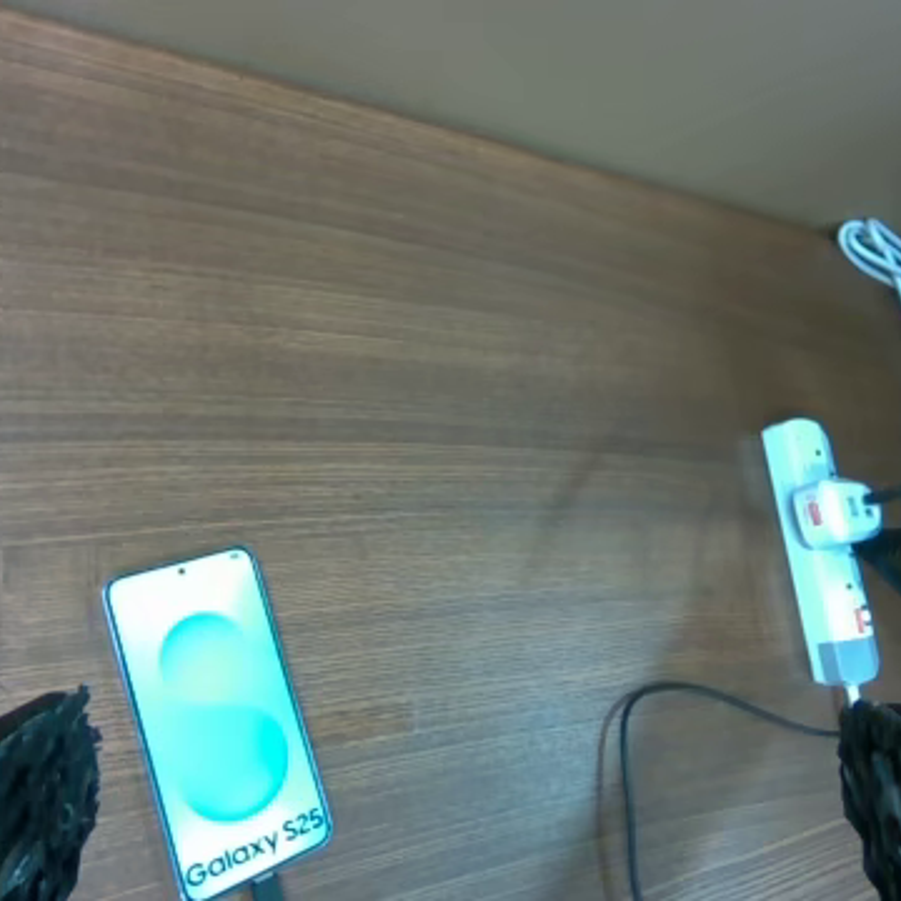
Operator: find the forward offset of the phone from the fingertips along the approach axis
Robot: ~19.0 centimetres
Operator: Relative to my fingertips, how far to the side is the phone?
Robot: left by 11.1 centimetres
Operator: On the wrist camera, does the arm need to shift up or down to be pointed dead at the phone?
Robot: down
